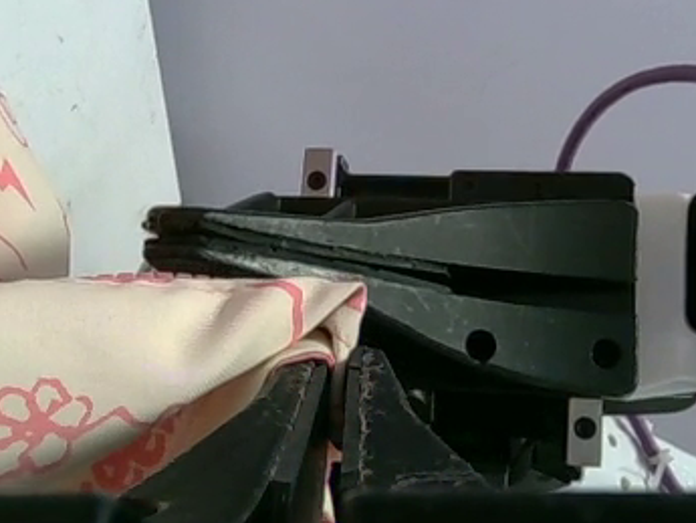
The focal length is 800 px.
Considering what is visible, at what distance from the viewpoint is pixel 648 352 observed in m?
0.215

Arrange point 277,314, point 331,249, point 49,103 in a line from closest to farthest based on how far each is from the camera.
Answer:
point 277,314 < point 331,249 < point 49,103

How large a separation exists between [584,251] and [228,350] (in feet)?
0.329

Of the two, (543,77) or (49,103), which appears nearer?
(49,103)

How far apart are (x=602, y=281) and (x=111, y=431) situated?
12.4 centimetres

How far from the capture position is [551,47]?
0.619 metres

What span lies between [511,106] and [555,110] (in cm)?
3.6

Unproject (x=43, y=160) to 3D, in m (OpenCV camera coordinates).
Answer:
(-0.159, -0.053, 0.418)

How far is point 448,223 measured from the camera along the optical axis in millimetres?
184

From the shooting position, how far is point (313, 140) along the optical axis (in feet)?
2.228

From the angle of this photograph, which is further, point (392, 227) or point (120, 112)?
point (120, 112)

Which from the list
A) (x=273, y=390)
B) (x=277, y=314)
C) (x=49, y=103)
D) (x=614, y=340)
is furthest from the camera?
(x=49, y=103)

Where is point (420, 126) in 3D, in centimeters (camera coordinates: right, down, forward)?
(6.1, -11.3, 66.4)

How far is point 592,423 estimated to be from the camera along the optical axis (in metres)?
0.210

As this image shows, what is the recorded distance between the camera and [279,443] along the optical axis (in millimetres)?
95

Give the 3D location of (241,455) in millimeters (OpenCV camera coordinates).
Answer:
(-12, 22, 91)

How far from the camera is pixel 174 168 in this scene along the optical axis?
0.634m

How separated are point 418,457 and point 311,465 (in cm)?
2.4

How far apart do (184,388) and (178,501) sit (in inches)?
2.22

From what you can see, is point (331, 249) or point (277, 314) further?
point (331, 249)

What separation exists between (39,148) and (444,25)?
0.338 metres

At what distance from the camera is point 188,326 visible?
13.4 centimetres

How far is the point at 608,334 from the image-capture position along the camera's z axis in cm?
19.3
